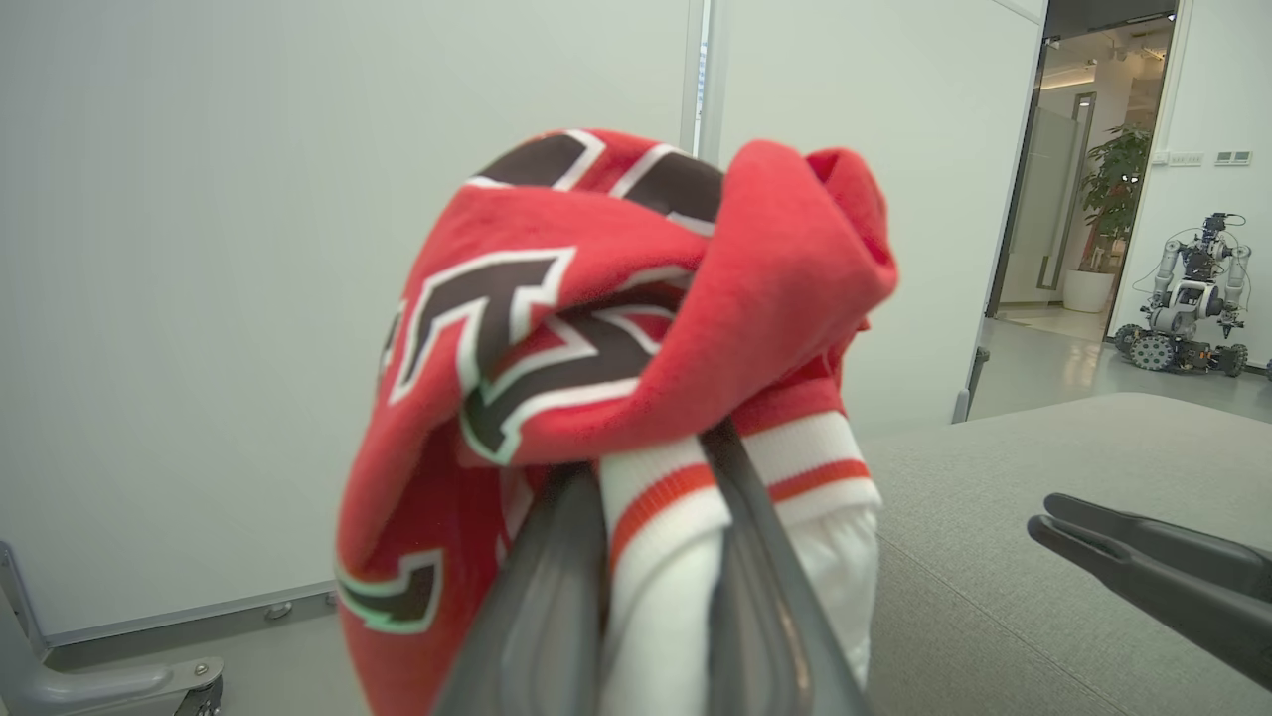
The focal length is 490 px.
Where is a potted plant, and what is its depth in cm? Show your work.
Position in the image: (1119, 157)
Edge pixels: (1080, 311), (1125, 124)
Size in the image = √((1125 − 1080)² + (311 − 124)²) = 192 px
Real size ≈ 151.7 cm
Distance = focal length × real size ÷ size in the image = 490 × 151.7 ÷ 192 = 387.2 cm
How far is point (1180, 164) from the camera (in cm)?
294.9
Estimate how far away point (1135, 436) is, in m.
0.77
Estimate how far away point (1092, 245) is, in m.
3.98
